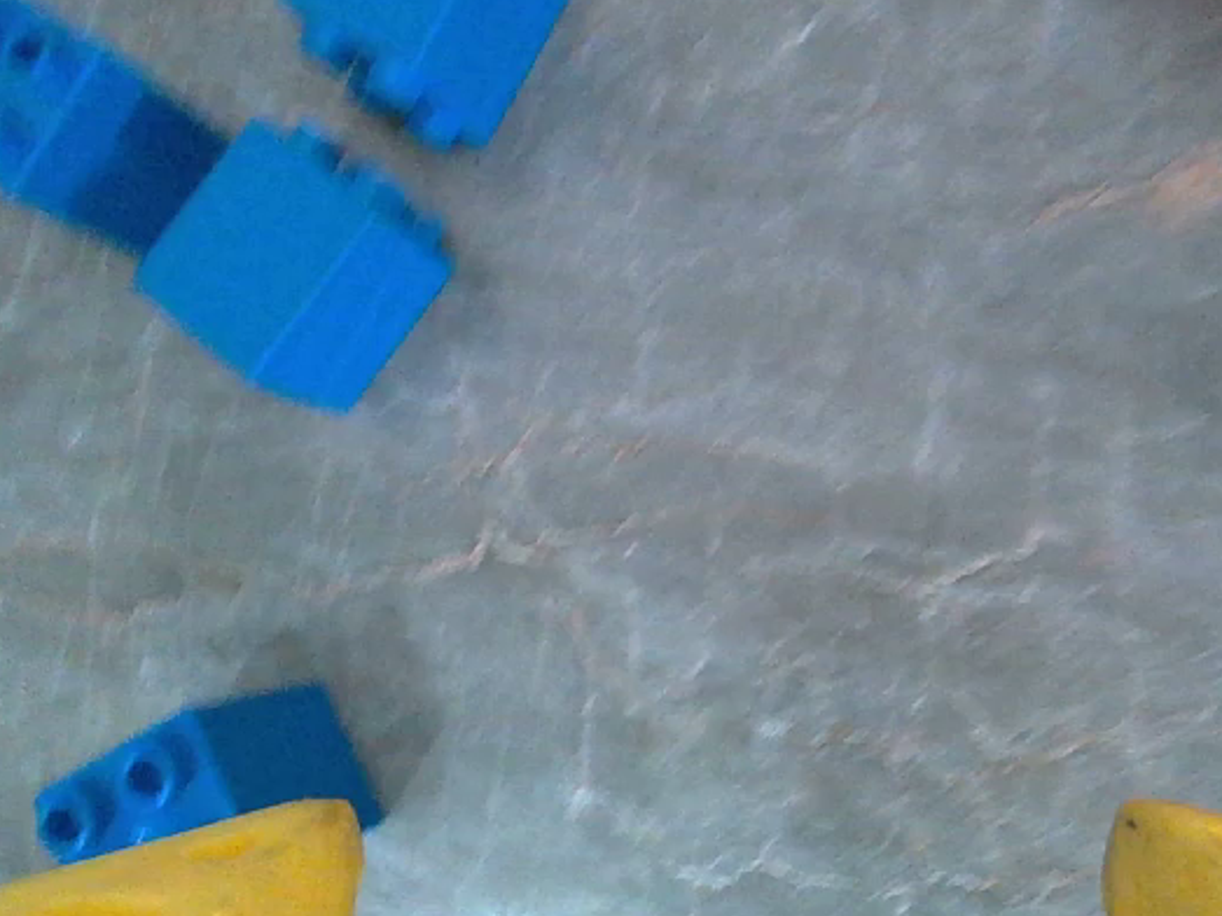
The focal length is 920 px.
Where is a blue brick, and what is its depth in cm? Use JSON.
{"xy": [433, 31], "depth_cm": 16.0}
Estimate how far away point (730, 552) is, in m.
0.176
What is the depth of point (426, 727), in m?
0.181
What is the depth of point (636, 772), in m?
0.175
